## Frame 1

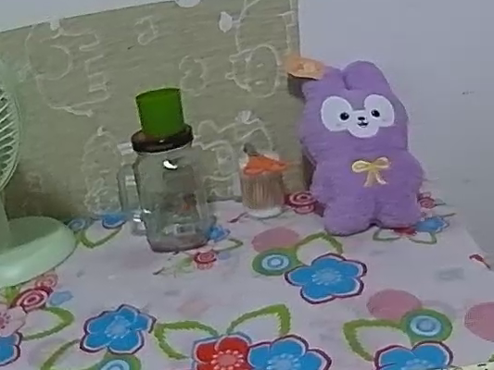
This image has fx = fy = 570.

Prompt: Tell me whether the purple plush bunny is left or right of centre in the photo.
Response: right

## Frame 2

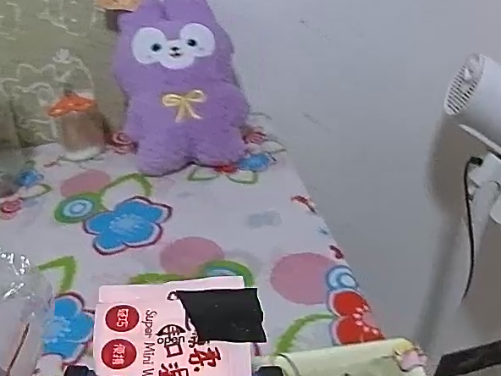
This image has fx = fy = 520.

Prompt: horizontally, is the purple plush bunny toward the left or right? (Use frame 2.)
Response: left

